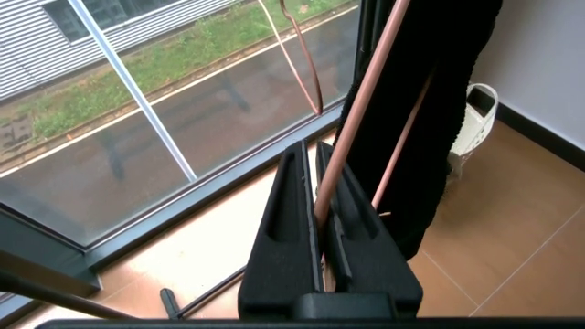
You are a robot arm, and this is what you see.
### What distance separates point column 471, row 301 from the camera?
approx. 104.6 centimetres

### At what distance from the camera does point column 476, row 271 appear?
approx. 110.3 centimetres

### How much farther off is point column 535, row 148 than point column 552, row 275?
approx. 32.8 centimetres

### Is it point column 473, row 186 or point column 492, row 302 that's closer to the camera?
point column 492, row 302

### depth from camera for point column 547, row 87
approx. 121.0 centimetres

